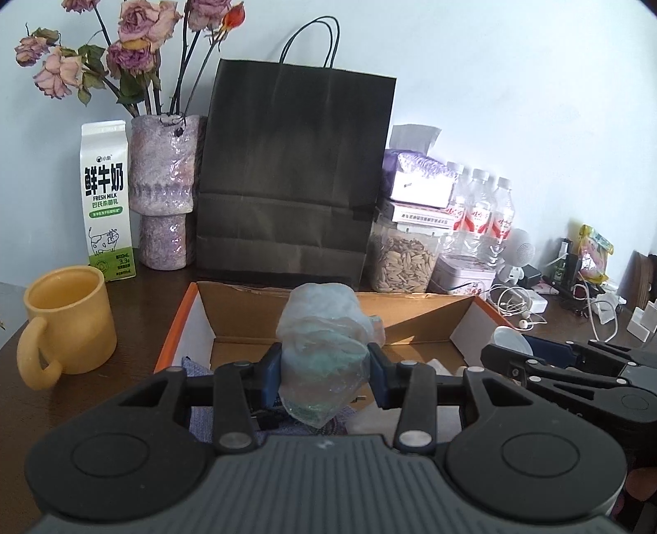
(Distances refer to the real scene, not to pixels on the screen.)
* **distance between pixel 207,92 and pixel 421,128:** 34.2 cm.
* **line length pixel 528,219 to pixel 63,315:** 81.4 cm.
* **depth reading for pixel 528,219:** 59.8 cm.
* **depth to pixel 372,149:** 40.0 cm.
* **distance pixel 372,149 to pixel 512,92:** 38.6 cm.
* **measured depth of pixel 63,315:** 18.8 cm.
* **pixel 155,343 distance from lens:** 28.8 cm.
